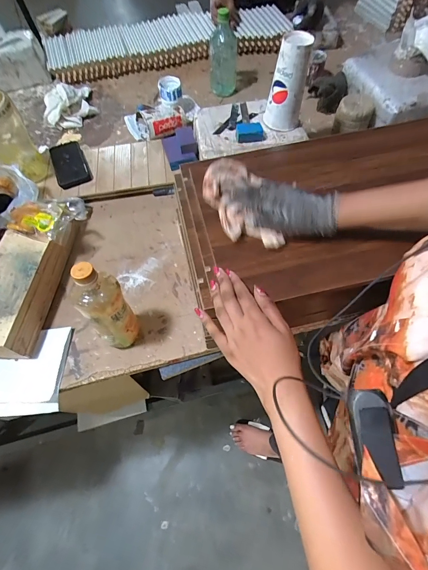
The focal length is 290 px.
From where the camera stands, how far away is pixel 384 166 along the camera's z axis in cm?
53.3

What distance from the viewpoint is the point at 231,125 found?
2.436 ft

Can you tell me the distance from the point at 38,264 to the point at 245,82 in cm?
90.8

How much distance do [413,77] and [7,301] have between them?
1079 mm

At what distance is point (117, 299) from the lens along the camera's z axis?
0.45 metres

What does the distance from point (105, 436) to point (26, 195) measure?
3.373ft

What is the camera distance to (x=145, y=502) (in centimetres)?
114.7

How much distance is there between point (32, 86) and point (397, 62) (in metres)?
1.18

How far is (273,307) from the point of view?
1.224 feet

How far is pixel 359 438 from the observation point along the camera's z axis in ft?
0.60

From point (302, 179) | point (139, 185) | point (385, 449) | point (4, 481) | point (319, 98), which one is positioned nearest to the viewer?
point (385, 449)

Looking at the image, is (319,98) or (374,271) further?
(319,98)

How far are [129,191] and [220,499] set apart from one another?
3.763 feet

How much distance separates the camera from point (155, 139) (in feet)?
2.79

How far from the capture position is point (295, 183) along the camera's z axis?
1.653 ft

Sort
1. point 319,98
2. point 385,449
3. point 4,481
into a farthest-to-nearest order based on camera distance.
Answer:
1. point 4,481
2. point 319,98
3. point 385,449

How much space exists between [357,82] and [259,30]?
500mm

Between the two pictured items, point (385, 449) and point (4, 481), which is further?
point (4, 481)

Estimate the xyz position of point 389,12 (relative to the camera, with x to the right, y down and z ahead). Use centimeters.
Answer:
(75.1, -116.7, 125.1)

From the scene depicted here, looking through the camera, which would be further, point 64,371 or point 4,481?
point 4,481

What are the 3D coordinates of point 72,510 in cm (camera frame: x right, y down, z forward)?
(-55.3, 88.3, 114.5)

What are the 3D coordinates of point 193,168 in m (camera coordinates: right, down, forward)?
(-0.039, -0.228, 0.570)

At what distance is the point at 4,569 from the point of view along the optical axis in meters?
1.06
